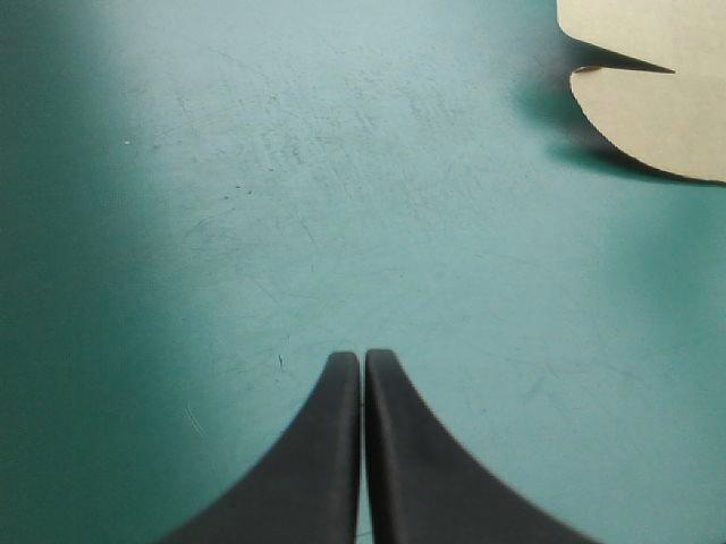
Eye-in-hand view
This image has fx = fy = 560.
**In this photo, does the point at [372, 433] lie less than 220 mm from the point the shot was taken from?**
yes

**Which is closer: the point at [644, 115], the point at [320, 295]? Tell me briefly.**
It looks like the point at [320, 295] is nearer.

**Please tell me the depth of the point at [137, 407] as seen from the camera. Tell me briefly.**
Approximately 300 mm.

**Of the two, the point at [27, 133] and the point at [241, 254], which is closest to the camera? Tell me briefly.**
Pretty sure it's the point at [241, 254].

**distance from the point at [27, 133] to the point at [644, 115]? Tell me briefly.**
About 486 mm, straight-line.

